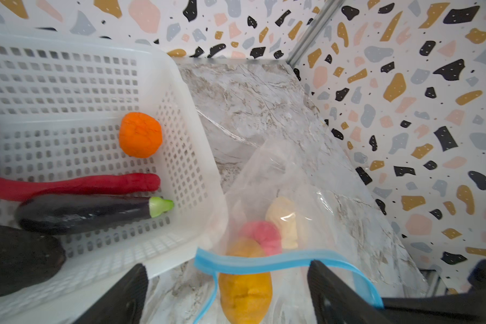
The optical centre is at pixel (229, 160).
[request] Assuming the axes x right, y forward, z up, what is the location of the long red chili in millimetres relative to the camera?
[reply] (-158, 243, -16)
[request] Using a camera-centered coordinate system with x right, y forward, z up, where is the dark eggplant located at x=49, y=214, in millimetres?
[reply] (-188, 192, -43)
